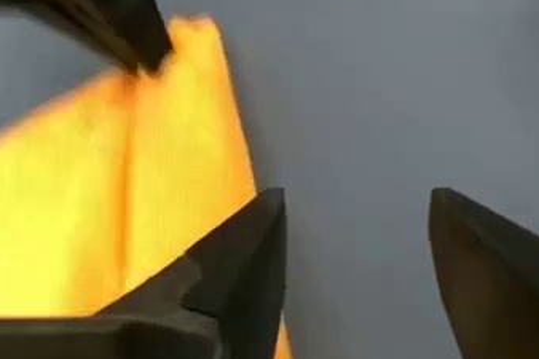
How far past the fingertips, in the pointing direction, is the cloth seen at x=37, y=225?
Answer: 9.2 cm
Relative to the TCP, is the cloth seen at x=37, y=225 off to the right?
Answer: no
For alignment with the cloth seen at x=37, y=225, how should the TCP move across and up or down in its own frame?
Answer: left 12.5 cm / down 5.9 cm
